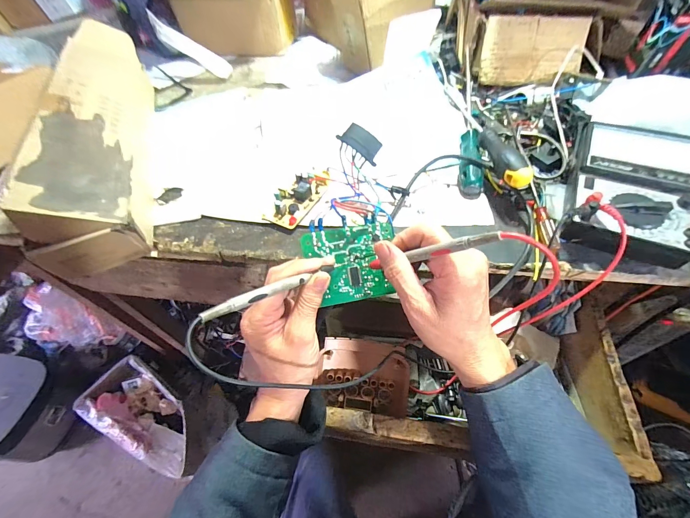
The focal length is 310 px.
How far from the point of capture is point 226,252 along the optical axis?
36.3cm

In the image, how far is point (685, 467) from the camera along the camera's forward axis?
48.2 cm

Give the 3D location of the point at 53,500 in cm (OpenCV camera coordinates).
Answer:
(-84.8, 70.2, 90.0)

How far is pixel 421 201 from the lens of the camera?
1.268 feet

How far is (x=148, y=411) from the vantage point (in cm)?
91.1

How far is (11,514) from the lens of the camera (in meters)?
0.876

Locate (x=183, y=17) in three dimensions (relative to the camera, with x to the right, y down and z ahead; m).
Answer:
(-0.321, -0.480, 0.617)

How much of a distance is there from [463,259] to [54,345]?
1414mm

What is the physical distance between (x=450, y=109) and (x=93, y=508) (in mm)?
1339

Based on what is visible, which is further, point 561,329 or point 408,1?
point 408,1

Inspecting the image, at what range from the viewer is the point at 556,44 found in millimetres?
445

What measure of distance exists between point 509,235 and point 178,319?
88.6cm

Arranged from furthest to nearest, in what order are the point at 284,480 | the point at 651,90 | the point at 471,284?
the point at 651,90
the point at 284,480
the point at 471,284

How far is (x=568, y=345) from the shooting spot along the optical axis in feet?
1.382

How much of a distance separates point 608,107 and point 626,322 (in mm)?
304

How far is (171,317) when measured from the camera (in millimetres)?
833

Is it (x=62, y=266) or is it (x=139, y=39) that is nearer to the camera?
(x=62, y=266)

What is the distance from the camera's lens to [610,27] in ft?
1.572

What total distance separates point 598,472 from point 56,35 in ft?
3.649

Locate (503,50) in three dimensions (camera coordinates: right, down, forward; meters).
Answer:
(0.235, -0.309, 0.460)

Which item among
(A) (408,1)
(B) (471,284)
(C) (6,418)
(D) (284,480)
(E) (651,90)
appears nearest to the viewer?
(B) (471,284)

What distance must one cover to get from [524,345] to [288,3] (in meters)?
0.743

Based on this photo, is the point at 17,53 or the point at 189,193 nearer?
the point at 189,193
